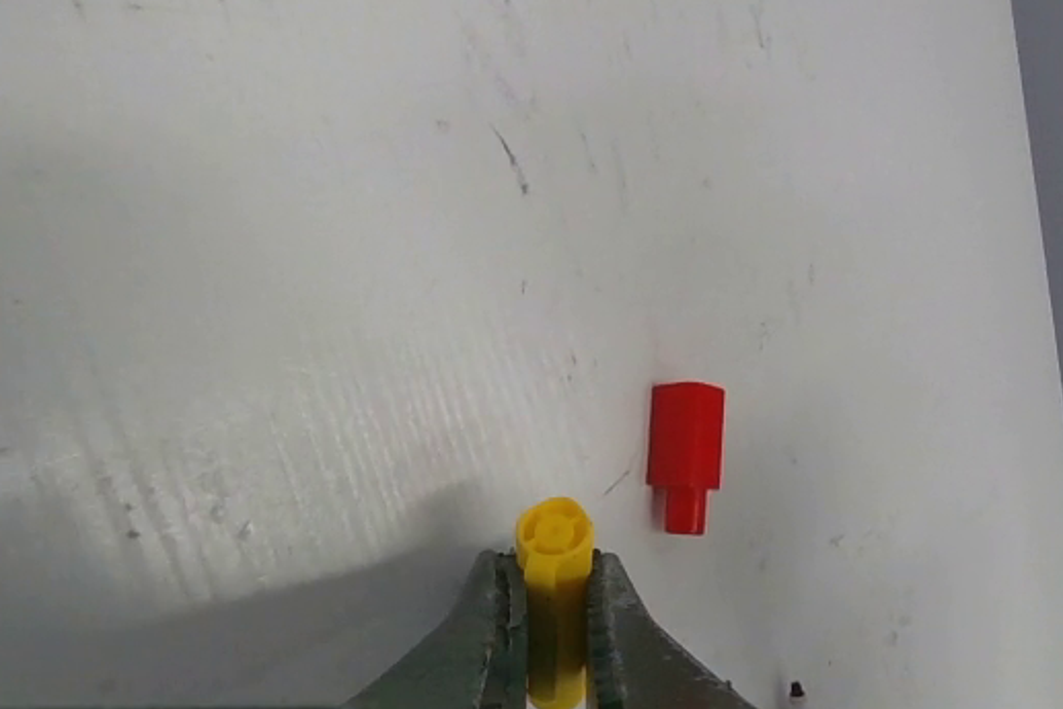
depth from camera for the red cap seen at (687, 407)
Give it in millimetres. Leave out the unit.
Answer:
175
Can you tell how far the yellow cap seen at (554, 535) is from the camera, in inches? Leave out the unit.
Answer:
5.0
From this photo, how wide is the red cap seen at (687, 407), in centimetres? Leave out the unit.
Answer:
1.6
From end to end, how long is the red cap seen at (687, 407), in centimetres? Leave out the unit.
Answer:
3.3
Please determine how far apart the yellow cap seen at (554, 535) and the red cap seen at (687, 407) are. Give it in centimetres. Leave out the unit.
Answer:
6.1
